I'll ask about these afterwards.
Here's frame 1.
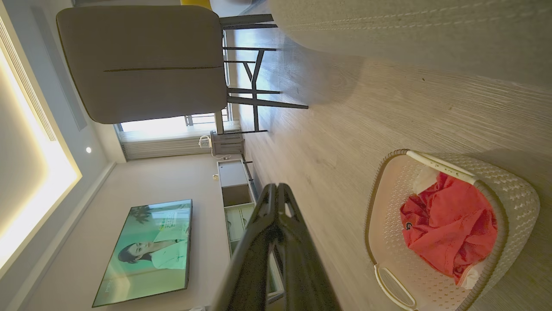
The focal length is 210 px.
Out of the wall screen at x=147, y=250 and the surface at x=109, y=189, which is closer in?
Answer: The wall screen at x=147, y=250 is in front.
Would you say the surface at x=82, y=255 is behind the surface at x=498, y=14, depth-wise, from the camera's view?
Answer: yes
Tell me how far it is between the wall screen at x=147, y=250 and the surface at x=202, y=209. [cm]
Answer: Looks like 77cm.
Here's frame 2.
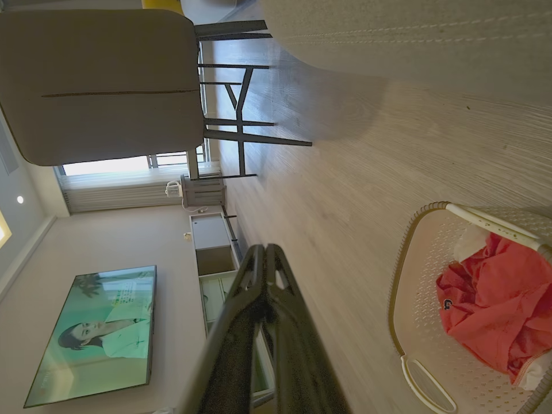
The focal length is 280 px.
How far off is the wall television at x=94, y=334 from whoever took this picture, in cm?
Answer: I'd estimate 213cm.
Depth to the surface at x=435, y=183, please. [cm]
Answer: Around 58cm.
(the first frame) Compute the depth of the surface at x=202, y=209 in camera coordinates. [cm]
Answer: It's 277cm away.
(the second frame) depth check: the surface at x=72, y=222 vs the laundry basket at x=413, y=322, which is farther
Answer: Looks like the surface at x=72, y=222.
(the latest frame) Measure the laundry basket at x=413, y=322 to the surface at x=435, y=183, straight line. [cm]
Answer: Somewhere around 27cm.
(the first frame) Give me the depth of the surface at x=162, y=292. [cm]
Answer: Around 182cm.
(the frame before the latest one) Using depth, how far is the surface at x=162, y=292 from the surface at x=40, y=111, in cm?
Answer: Estimated: 241cm.
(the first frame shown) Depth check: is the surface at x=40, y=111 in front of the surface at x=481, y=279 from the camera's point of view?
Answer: no
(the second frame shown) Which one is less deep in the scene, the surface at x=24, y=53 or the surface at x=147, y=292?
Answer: The surface at x=24, y=53 is closer to the camera.
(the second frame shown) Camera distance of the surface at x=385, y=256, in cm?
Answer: 75cm or so.
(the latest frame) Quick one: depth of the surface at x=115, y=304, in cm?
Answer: The camera is 239cm from the surface at x=115, y=304.
